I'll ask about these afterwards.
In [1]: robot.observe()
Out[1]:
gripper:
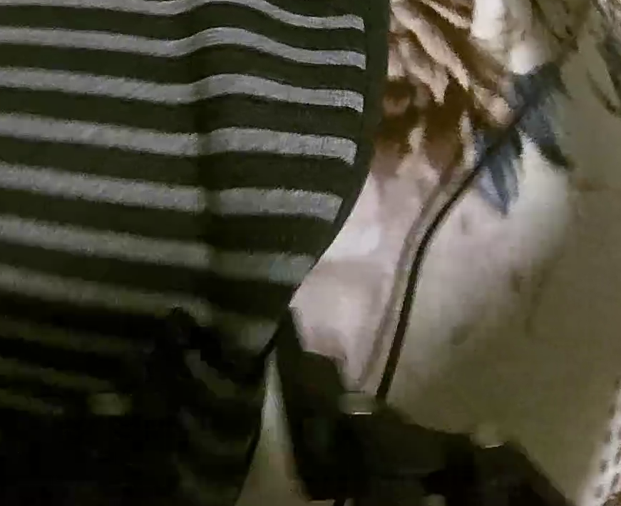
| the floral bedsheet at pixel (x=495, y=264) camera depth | 8 inches |
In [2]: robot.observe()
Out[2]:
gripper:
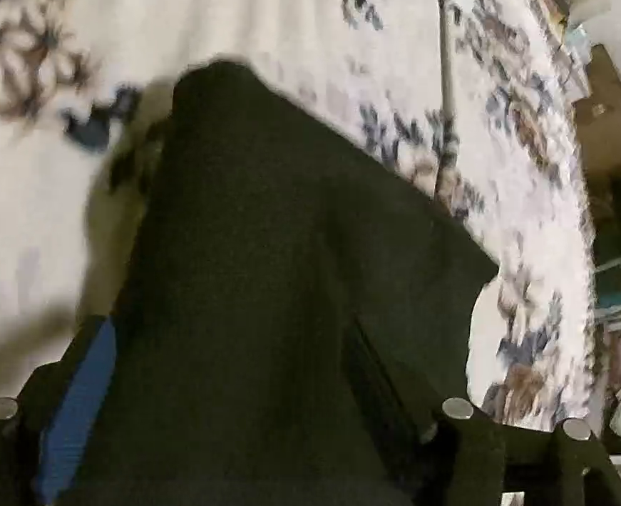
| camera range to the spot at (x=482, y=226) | 17 inches |
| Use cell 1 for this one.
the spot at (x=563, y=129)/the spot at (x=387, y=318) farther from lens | the spot at (x=563, y=129) |
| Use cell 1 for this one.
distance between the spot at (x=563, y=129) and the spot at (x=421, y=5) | 4 inches |
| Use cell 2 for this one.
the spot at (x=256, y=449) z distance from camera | 7 inches |
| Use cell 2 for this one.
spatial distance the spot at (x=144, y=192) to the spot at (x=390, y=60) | 11 inches |
